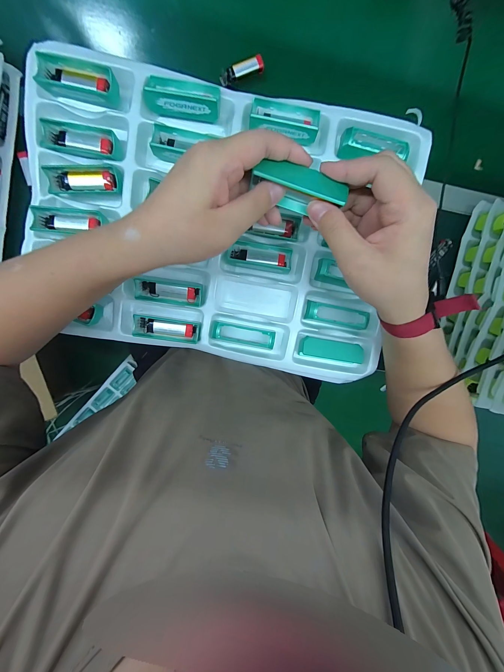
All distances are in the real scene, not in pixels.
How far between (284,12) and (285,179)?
1.622ft

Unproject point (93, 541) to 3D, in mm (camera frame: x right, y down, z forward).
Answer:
(-98, 127, 154)

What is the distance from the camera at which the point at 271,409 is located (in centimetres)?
31.9

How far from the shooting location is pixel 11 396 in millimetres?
226

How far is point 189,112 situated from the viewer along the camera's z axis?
276 mm

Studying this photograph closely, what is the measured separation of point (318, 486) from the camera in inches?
9.02

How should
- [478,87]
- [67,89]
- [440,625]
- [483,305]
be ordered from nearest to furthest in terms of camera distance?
[440,625] < [67,89] < [483,305] < [478,87]

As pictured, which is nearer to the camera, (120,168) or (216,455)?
(216,455)

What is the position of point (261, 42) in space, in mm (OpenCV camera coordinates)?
(18, -521, 442)

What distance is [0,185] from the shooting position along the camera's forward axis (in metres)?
0.373

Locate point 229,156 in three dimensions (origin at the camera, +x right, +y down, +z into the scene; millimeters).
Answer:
(-15, -121, 168)

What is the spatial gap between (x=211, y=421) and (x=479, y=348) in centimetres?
40.6

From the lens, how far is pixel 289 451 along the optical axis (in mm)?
259

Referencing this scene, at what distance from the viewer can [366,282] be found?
0.683 ft

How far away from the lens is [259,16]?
16.50 inches

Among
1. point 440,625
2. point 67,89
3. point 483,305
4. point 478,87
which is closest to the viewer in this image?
point 440,625

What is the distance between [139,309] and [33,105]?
0.241m

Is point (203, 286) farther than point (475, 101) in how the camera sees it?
No

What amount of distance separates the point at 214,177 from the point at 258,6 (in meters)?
0.501

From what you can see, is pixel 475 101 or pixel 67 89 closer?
pixel 67 89

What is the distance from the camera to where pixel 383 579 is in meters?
0.181

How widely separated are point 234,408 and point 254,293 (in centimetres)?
14.9

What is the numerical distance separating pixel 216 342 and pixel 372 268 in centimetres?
19.9
